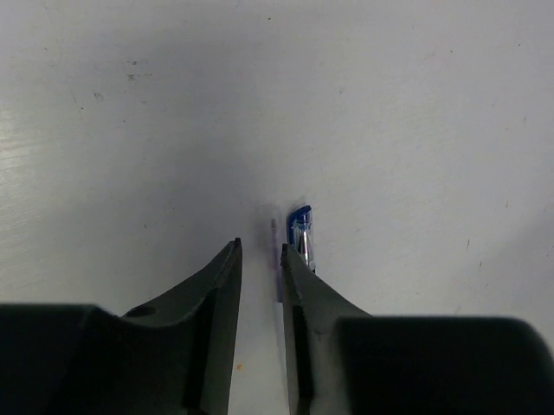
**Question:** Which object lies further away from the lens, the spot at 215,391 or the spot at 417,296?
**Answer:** spot at 417,296

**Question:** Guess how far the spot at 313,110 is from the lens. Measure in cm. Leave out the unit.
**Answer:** 17.1

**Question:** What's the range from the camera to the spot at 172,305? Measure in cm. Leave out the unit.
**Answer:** 7.9

